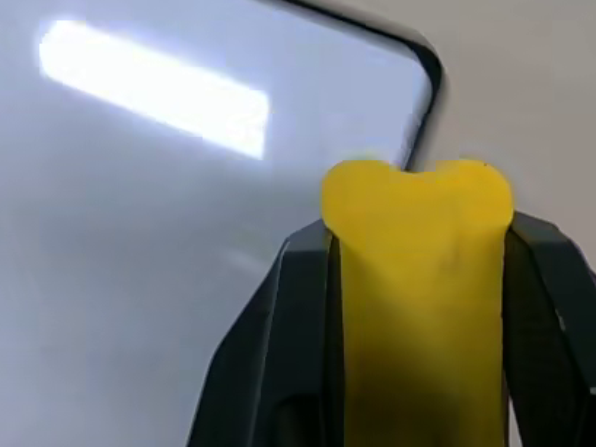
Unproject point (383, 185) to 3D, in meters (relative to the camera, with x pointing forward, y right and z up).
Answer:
(0.088, 0.013, 0.006)

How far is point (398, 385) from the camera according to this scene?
8.5 centimetres

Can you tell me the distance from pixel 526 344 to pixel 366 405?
25 mm

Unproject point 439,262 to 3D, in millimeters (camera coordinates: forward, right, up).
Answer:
(85, 21, -6)

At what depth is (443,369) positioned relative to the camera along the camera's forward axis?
84mm

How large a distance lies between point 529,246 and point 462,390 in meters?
0.024

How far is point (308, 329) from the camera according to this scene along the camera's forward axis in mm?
68

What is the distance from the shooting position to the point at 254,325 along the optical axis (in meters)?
0.073

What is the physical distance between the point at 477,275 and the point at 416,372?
1.7 centimetres

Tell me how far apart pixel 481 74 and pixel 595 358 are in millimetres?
133

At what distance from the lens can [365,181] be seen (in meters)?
0.089

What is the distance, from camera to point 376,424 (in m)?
0.085

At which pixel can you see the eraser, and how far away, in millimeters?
[420, 329], 85 millimeters

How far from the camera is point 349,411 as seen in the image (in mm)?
85

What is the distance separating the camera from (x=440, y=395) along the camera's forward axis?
0.084 metres
